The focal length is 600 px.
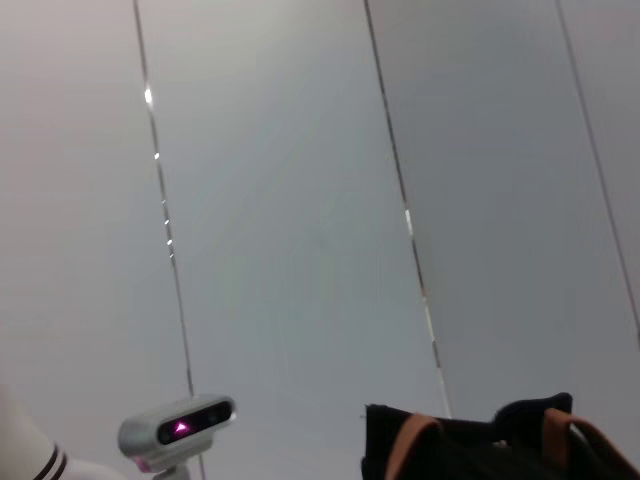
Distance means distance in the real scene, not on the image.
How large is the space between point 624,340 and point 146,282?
562 millimetres

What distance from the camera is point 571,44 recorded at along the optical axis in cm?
68.2

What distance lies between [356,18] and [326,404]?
58.6 centimetres

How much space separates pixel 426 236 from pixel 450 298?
9.7cm

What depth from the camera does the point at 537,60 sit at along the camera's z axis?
716 millimetres

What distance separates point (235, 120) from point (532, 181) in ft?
1.33

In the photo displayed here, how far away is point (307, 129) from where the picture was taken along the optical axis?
2.941 feet

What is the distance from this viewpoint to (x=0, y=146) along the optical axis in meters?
0.73

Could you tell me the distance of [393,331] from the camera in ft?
2.97

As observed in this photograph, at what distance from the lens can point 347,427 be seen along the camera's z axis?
856mm

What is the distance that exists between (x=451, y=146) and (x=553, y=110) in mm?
160

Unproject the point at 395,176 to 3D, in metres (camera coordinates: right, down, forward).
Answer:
(0.107, -0.101, 0.938)

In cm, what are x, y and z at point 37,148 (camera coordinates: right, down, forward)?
(-35.1, -11.3, 74.2)

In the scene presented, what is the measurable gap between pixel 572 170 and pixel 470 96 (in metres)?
0.18

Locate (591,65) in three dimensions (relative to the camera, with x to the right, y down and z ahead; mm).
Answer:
(287, -191, 664)

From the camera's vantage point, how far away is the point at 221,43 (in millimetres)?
859

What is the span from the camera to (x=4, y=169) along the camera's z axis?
0.72 meters

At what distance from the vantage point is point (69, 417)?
0.72 m
